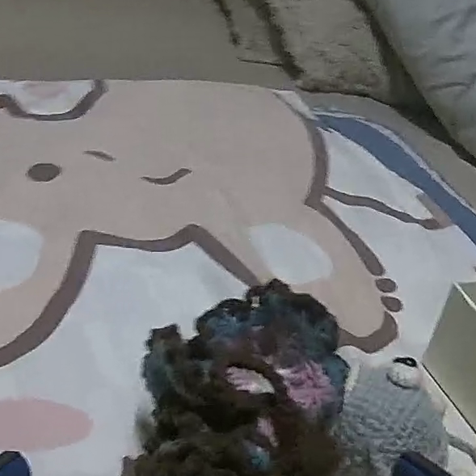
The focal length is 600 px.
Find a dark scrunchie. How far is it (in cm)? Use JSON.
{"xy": [242, 425], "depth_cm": 18.6}
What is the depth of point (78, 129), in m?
0.43
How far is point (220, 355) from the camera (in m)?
0.19
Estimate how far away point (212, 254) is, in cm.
33.5
